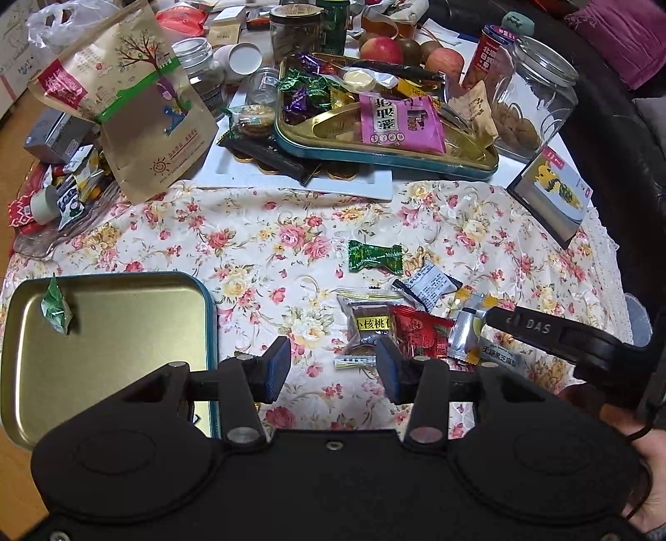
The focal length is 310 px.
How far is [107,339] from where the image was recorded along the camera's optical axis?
258 millimetres

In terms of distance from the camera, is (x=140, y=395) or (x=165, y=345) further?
(x=165, y=345)

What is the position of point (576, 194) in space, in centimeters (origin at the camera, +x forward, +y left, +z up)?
(35.9, -36.6, 11.6)

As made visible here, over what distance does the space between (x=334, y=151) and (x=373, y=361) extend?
0.22 metres

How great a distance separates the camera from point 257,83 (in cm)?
36.1

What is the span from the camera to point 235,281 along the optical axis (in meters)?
0.30

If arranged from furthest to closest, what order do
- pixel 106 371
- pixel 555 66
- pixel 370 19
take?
pixel 370 19 → pixel 555 66 → pixel 106 371

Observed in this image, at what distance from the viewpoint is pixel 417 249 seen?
1.082 feet

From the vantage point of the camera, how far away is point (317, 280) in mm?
310

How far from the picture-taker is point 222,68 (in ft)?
1.12

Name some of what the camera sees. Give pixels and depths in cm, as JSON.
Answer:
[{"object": "gold tin", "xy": [125, 333], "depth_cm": 26.4}, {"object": "full tray", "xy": [387, 160], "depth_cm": 33.5}, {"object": "walnut cake", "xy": [369, 328], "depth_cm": 26.1}]

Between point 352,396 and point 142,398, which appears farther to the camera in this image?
point 352,396

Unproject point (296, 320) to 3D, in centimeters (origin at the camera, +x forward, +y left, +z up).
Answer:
(29.2, 3.7, -4.7)

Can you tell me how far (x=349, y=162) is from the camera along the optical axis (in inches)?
14.27

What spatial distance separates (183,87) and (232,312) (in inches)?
11.13

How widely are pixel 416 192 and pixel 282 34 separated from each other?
0.32 m

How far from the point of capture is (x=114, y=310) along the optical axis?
0.27 metres

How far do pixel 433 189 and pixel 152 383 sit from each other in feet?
1.13
